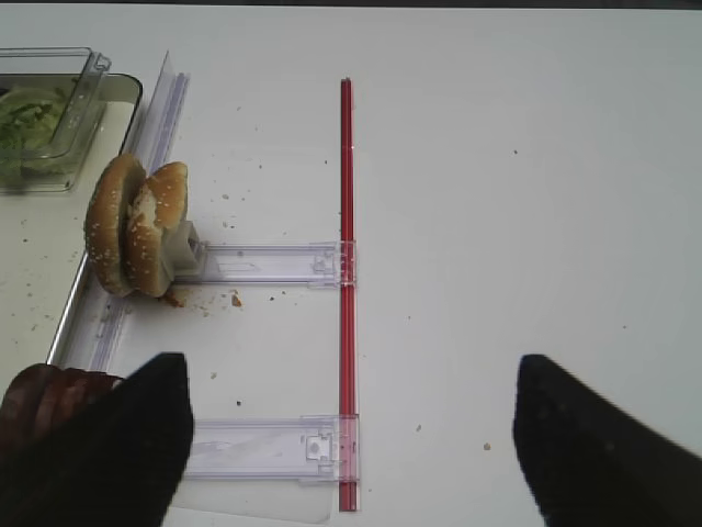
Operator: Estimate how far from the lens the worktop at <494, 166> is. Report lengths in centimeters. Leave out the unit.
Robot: 43.2
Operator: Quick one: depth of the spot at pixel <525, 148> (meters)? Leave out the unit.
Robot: 0.442
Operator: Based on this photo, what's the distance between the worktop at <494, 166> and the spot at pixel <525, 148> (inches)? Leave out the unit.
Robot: 1.3
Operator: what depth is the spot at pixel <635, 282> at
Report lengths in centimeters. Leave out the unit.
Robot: 36.9
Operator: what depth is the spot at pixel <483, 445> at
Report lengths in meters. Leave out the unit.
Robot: 0.315
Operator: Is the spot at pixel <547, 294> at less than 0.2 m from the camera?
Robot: no
